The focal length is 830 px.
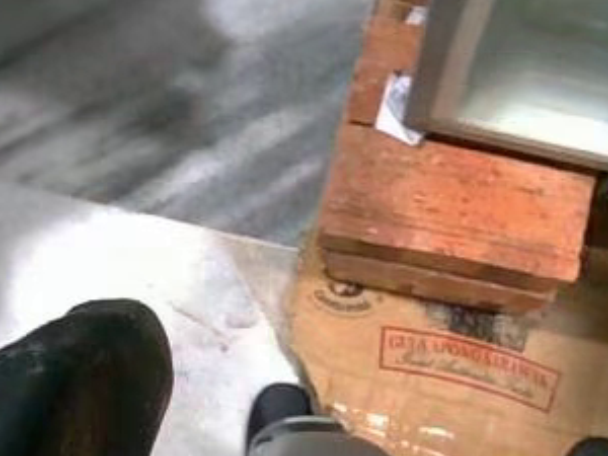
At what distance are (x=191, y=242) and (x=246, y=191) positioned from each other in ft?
0.233

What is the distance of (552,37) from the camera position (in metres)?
0.584

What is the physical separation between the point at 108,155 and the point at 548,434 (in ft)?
1.624

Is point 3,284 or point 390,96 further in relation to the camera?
point 3,284

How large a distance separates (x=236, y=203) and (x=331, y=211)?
203mm

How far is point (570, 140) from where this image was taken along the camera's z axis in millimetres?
575

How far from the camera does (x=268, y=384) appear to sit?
754 mm

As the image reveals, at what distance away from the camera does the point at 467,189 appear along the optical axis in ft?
2.017

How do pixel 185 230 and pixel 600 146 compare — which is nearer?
pixel 600 146

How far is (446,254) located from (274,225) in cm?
23.2

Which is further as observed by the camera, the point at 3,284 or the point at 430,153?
the point at 3,284

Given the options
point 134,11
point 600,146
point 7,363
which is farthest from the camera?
point 134,11

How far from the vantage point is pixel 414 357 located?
2.455 feet

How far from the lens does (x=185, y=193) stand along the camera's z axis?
0.810 m

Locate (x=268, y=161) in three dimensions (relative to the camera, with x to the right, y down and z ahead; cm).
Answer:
(-3.3, -6.3, 81.3)

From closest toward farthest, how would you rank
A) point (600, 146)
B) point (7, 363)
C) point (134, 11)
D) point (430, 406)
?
point (7, 363), point (600, 146), point (430, 406), point (134, 11)

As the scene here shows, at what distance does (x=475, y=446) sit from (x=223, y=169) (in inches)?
13.90

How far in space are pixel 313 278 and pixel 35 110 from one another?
0.326 metres

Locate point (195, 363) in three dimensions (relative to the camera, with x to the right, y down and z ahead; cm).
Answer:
(-9.8, 12.6, 76.4)

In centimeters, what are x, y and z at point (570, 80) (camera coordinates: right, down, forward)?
(18.9, -10.5, 58.0)

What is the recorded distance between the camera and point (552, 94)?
1.899ft

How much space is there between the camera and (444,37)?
1.550 ft

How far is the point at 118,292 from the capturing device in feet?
2.601
